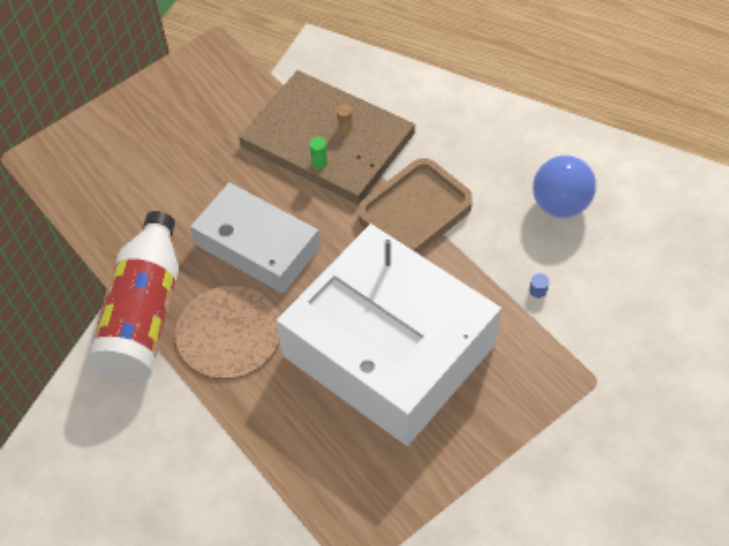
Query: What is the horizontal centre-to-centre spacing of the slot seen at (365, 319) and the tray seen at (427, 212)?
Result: 17.5 cm.
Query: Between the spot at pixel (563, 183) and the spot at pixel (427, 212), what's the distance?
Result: 13.9 cm.
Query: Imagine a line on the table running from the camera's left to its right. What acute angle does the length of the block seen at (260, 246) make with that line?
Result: 33 deg.
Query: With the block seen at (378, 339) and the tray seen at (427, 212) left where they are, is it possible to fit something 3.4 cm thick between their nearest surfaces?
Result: Nope.
